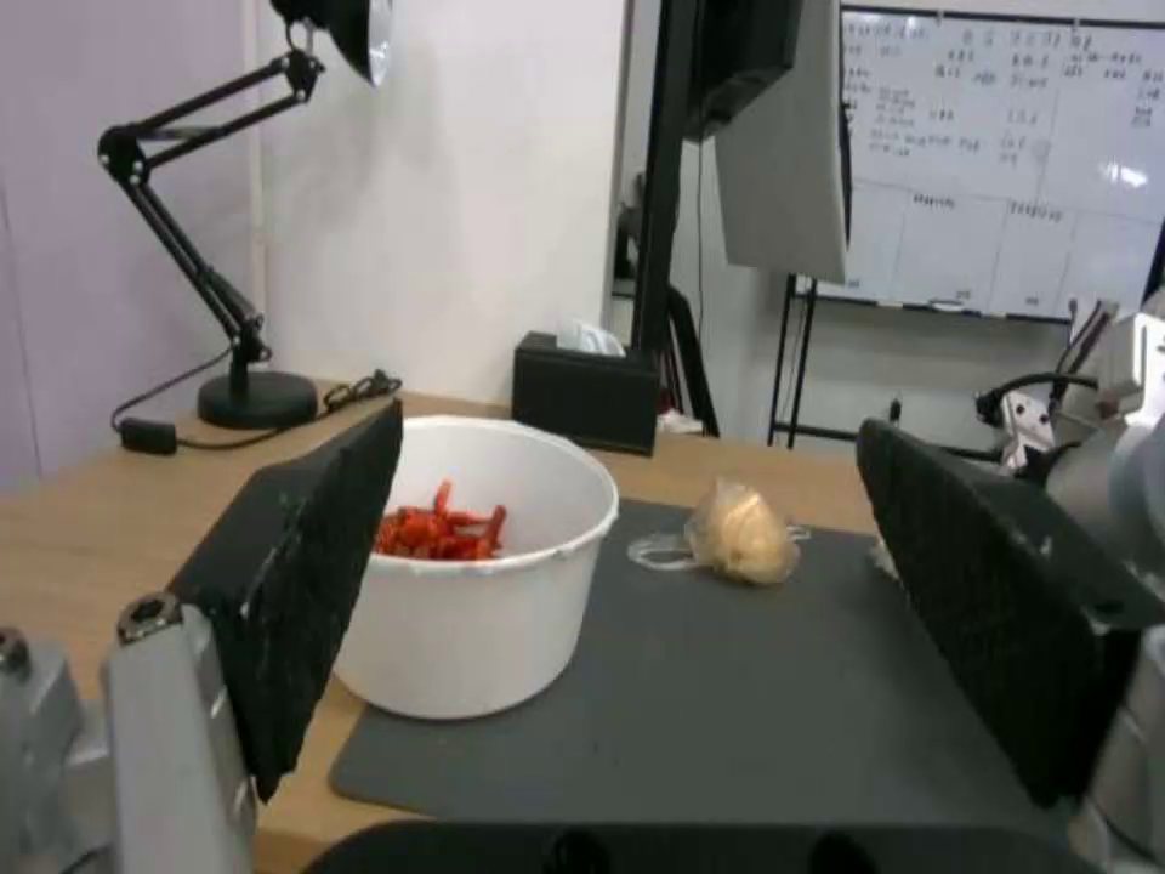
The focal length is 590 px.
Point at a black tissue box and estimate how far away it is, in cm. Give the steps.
Position in the image: (589, 398)
Endpoints: (514, 380), (655, 408)
Span in pixels = √((655 − 514)² + (408 − 380)²) = 144 px
True span ≈ 19.0 cm
Distance from the camera = focal length × true span / span in pixels = 590 × 19.0 / 144 = 77.8 cm
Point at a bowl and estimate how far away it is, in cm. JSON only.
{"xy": [450, 639], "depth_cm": 34.1}
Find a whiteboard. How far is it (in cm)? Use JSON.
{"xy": [1009, 137], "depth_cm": 265.1}
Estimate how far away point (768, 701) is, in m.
0.414
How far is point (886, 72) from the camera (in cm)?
262.9
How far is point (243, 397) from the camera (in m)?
0.752
